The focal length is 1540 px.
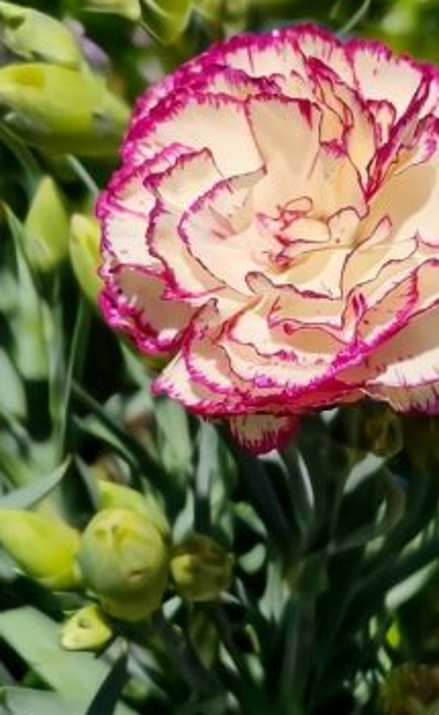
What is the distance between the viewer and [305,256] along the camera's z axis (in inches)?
11.2

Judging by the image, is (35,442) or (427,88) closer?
(427,88)

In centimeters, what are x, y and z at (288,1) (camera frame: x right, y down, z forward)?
(2, -9, 40)

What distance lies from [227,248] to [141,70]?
33 cm

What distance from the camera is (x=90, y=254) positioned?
40 centimetres

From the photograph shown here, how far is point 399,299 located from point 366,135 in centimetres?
4

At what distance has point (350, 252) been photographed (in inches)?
11.2

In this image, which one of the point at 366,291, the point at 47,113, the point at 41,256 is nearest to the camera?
the point at 366,291

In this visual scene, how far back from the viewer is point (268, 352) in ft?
0.88

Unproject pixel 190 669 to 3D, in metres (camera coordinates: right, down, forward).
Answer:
(-0.01, 0.08, 0.40)

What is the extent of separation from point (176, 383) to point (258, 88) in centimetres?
6

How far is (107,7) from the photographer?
40cm

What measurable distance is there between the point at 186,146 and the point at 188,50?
0.08 metres

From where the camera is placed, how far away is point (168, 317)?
0.29 metres

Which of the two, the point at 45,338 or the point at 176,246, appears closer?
the point at 176,246

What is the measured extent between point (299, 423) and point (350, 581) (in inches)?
5.2

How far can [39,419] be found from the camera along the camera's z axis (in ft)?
1.60

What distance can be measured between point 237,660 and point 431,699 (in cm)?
6

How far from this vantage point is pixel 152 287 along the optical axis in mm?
287

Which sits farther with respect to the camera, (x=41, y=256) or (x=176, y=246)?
(x=41, y=256)

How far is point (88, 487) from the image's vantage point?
1.62ft

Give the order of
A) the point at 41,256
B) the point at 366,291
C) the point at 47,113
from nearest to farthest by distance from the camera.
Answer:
the point at 366,291 → the point at 47,113 → the point at 41,256

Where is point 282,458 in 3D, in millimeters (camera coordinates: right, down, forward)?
(15, 24, 367)
